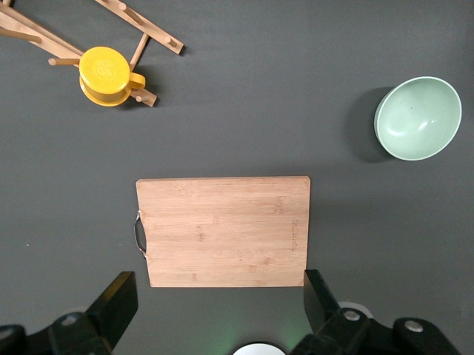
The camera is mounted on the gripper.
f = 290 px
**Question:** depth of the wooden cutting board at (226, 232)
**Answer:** 22.6 inches

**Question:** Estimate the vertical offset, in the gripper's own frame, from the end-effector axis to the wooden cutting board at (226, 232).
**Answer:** 3.1 inches down

